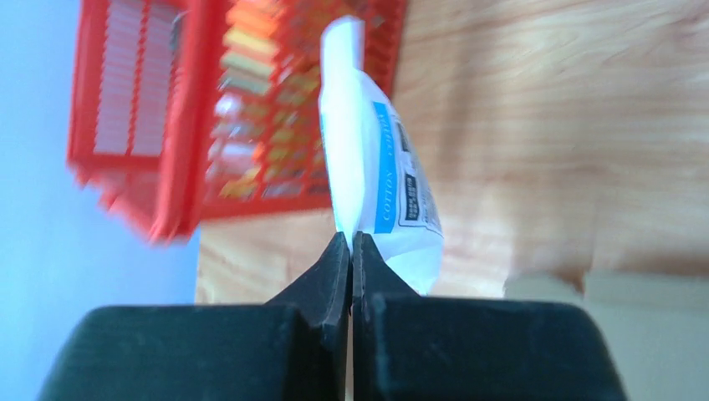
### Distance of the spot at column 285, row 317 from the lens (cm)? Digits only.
3.6

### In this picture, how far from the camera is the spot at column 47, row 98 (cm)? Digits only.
60.2

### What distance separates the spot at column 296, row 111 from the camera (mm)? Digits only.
302

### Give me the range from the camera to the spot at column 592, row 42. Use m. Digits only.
0.274

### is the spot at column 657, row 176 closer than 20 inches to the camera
yes

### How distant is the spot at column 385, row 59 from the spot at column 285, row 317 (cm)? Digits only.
38.9

